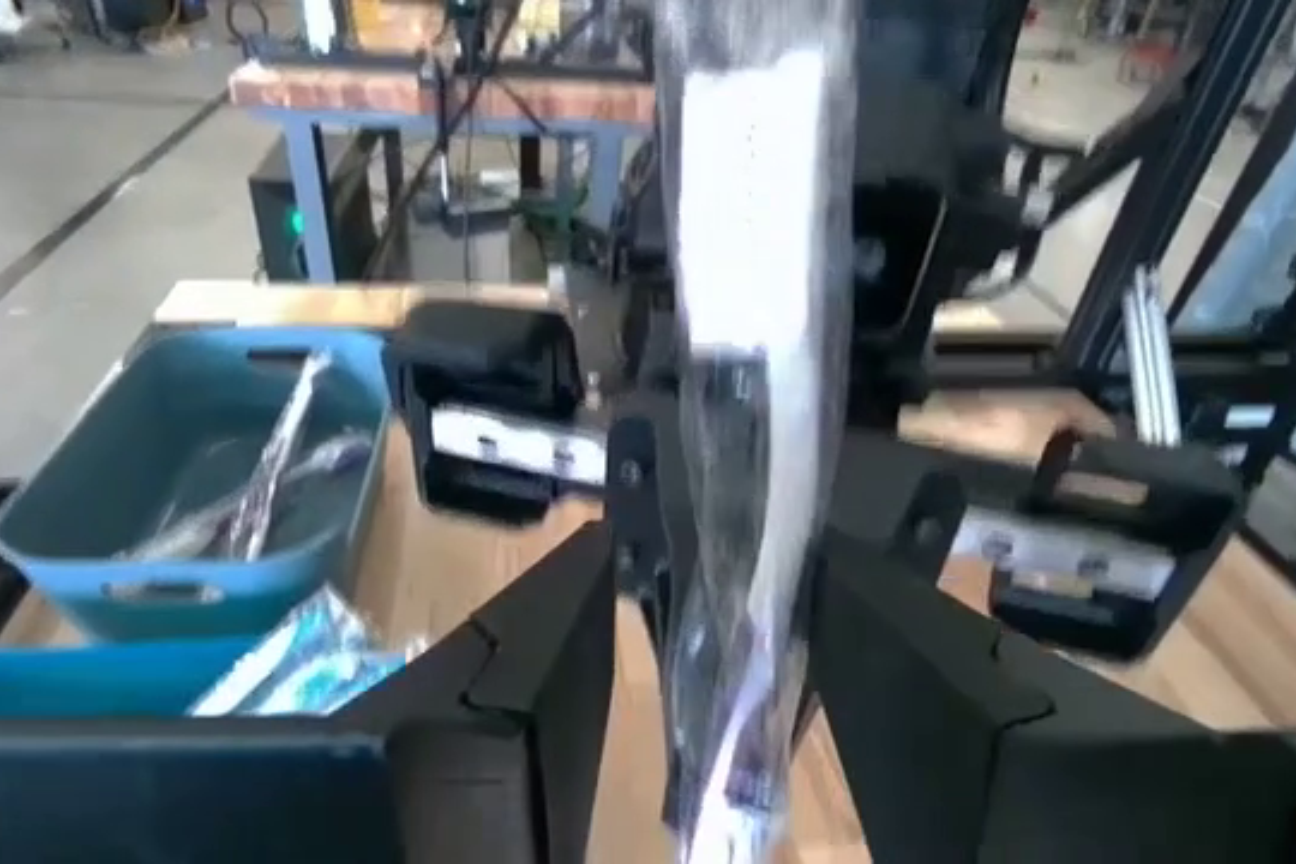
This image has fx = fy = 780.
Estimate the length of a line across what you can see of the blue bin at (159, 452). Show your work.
Real span ≈ 17.6 cm
Edge pixels: (25, 484), (370, 484)
Apparent span = 370 − 25 = 345 px
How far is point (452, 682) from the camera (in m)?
0.063
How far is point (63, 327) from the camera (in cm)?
235.2
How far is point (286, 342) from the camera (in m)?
0.490
